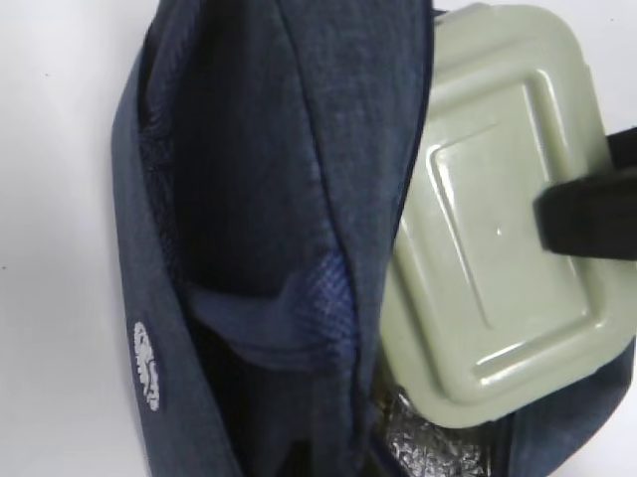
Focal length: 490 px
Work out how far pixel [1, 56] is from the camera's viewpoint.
23.1 cm
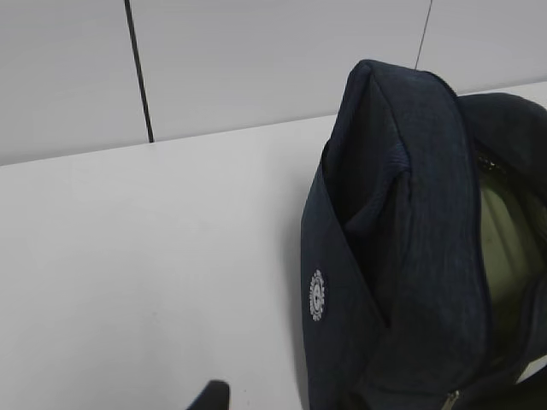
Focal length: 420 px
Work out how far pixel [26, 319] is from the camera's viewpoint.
34.3 cm
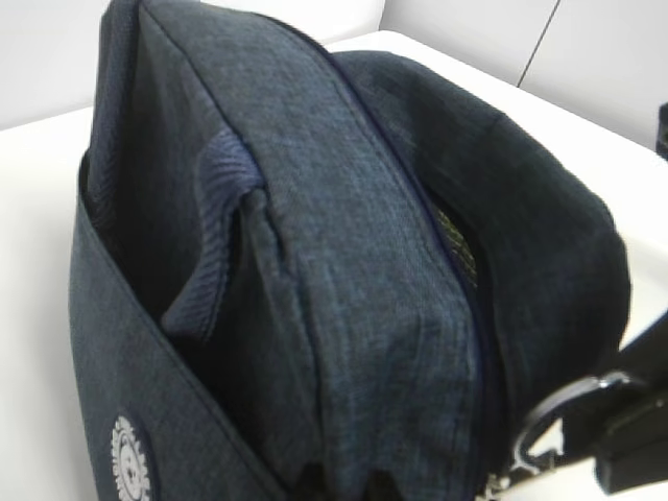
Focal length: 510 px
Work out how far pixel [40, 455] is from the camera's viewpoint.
24.3 cm
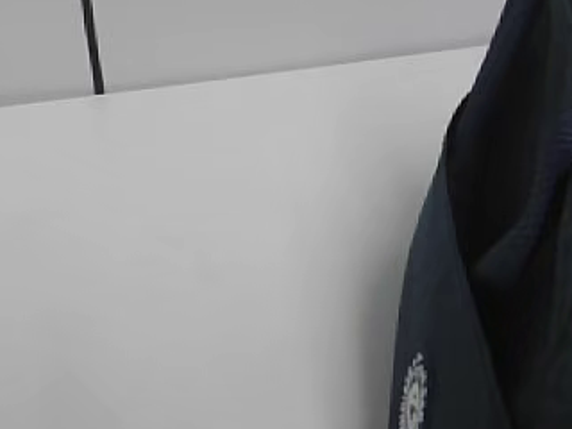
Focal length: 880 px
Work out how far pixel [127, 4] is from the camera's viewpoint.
51.6 cm
